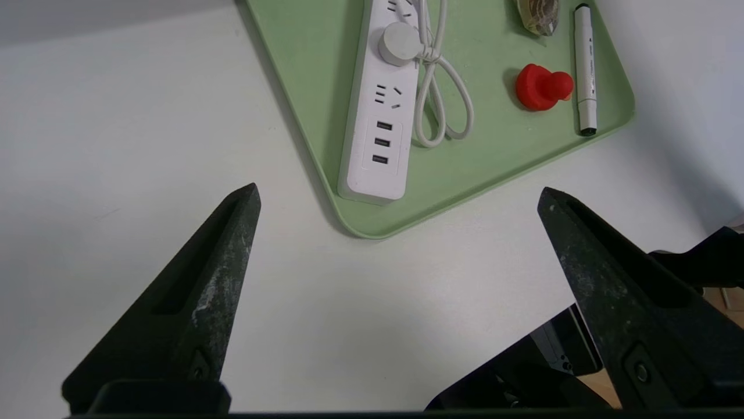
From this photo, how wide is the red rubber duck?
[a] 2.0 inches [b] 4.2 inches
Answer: a
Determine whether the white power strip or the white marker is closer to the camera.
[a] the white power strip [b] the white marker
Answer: a
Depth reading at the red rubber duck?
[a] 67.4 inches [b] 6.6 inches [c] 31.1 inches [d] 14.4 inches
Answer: d
